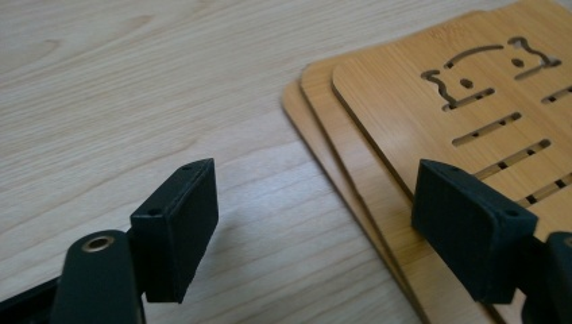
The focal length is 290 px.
Depth to the boards seen at (x=433, y=101), please. Tell me briefly.
The camera is 5.1 in from the boards seen at (x=433, y=101).
Along the viewing direction, how far away is the spot at pixel (x=472, y=126)? Tell me briefly.
Around 4.9 in.
Which is at less depth: the spot at pixel (x=45, y=123) or the spot at pixel (x=401, y=282)? Tell me briefly.
Pretty sure it's the spot at pixel (x=401, y=282).
